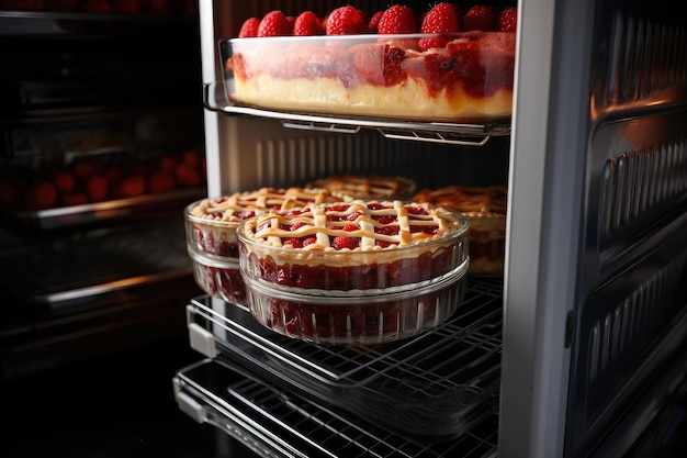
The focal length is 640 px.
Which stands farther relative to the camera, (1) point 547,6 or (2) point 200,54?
(2) point 200,54

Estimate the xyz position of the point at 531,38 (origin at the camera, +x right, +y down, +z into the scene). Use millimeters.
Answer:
(159, -161, 543)

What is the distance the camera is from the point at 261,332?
0.91 metres

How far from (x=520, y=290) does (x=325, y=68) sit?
360 mm

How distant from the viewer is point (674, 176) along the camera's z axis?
0.91 metres

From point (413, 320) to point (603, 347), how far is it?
0.78 feet

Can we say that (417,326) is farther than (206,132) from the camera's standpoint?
No

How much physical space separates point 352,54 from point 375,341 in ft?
1.08

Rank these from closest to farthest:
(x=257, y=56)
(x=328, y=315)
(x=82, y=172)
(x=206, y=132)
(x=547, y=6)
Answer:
(x=547, y=6)
(x=328, y=315)
(x=257, y=56)
(x=206, y=132)
(x=82, y=172)

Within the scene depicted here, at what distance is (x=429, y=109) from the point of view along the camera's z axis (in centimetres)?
71

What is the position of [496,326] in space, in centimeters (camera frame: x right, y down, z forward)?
(21, 14, 89)

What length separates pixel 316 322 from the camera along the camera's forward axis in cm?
72

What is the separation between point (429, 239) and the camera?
72 centimetres

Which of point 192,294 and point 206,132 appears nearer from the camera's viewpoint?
point 206,132

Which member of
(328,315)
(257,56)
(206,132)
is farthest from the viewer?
(206,132)

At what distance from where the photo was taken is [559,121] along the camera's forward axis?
0.55 meters

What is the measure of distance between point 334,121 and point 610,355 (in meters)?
0.45

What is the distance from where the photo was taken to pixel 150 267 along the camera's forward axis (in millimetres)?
1796

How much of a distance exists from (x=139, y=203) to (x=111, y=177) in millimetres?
134

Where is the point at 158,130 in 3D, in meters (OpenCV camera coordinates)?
(-0.48, -0.26, 1.67)

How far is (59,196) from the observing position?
162 centimetres

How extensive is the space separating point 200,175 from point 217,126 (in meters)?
0.87

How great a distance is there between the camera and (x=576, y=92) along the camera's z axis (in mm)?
564
